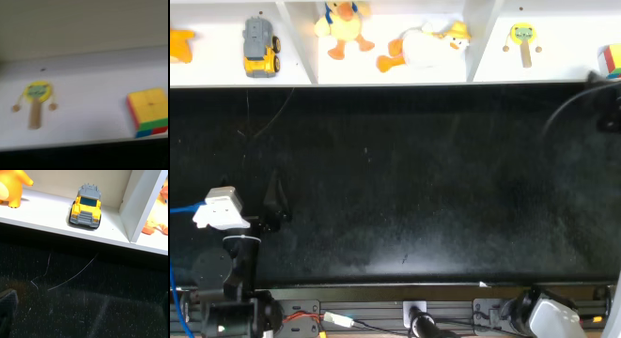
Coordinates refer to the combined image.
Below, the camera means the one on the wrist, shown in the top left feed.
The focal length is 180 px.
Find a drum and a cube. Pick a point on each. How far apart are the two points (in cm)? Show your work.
Drum: at (36, 101), depth ≈ 32.0 cm
Cube: at (150, 112), depth ≈ 23.9 cm
Gap across the image ≈ 17.2 cm
Depth gap = 32.0 − 23.9 = 8.1 cm
Distance = √(gap across the image² + depth gap²) = √(17.2² + 8.1²) = 19.0 cm
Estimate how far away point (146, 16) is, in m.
0.33
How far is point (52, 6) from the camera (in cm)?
30.3
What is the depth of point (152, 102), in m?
0.25
